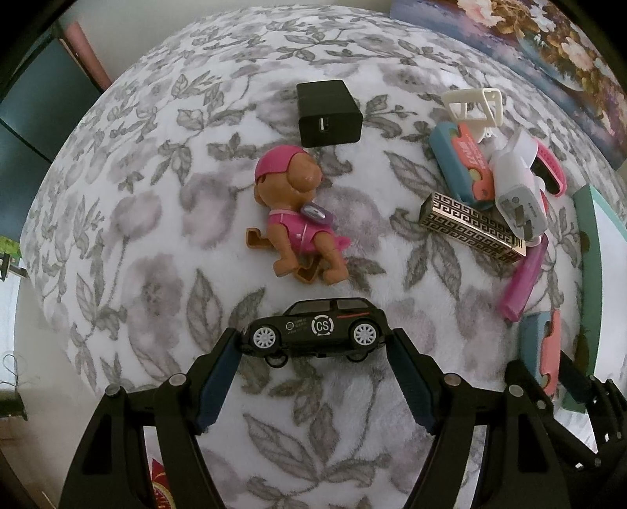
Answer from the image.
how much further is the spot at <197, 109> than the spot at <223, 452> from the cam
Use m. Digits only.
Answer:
0.066
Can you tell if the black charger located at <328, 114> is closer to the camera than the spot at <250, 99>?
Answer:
Yes.
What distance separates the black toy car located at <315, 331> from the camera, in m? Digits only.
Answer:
0.101
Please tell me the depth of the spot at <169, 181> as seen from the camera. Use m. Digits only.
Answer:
0.161
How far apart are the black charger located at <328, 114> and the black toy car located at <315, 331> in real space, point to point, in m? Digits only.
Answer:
0.130
